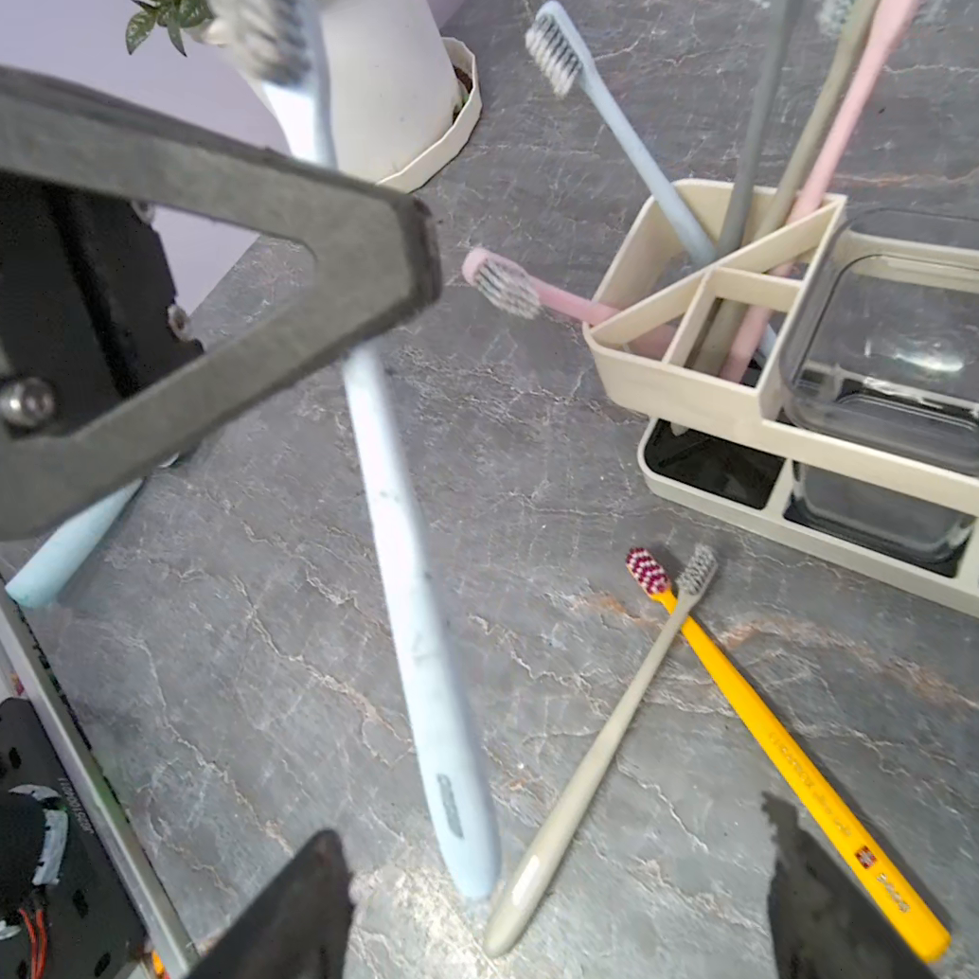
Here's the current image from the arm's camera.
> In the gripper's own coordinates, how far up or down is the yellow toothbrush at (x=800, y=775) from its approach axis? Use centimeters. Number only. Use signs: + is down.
11.1
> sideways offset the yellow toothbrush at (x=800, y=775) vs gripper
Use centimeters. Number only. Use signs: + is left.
-9.5
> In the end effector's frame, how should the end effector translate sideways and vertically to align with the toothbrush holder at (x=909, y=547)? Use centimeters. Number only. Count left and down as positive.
-14.6, 4.4
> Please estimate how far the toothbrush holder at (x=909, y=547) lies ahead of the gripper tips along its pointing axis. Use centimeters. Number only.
16.9
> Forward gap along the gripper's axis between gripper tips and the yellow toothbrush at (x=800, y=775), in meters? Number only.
0.118
